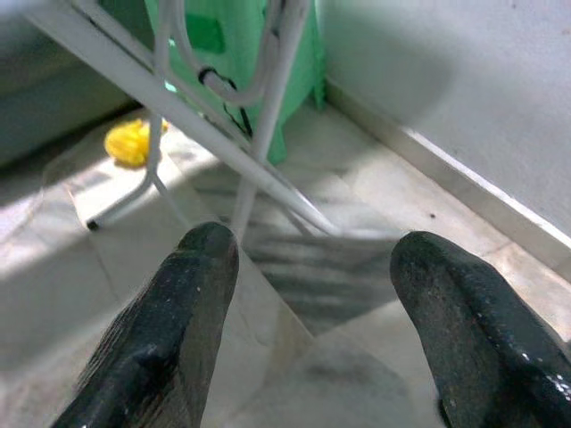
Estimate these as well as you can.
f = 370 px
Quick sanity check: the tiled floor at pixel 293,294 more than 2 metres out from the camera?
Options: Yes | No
No
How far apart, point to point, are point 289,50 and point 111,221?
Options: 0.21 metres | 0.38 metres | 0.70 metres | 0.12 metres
0.70 metres
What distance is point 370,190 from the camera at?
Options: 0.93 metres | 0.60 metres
0.93 metres
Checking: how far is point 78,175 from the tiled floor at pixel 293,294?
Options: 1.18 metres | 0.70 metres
0.70 metres
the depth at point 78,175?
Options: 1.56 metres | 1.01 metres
1.01 metres
